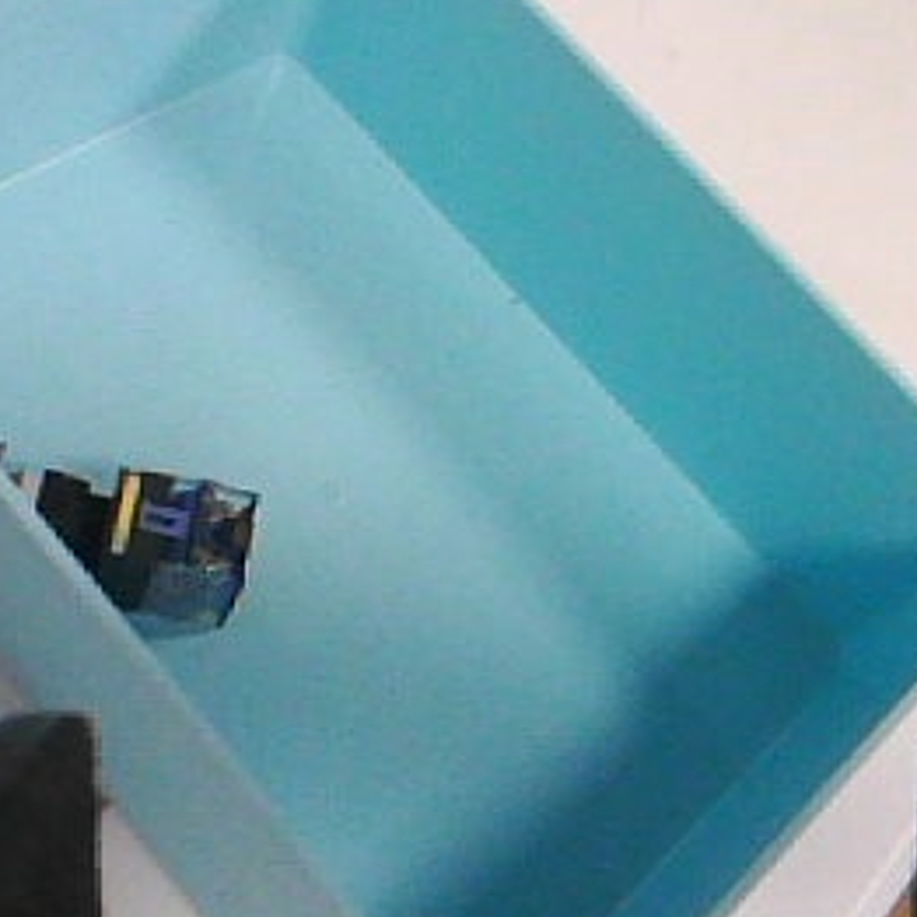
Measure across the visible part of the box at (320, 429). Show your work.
True span ≈ 24.8 cm
Endpoints: (14, 672), (673, 151)
Span in pixels = √((673 − 14)² + (672 − 151)²) = 840 px
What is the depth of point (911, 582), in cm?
54.4
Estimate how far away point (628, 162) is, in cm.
55.1
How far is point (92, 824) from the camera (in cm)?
10.8
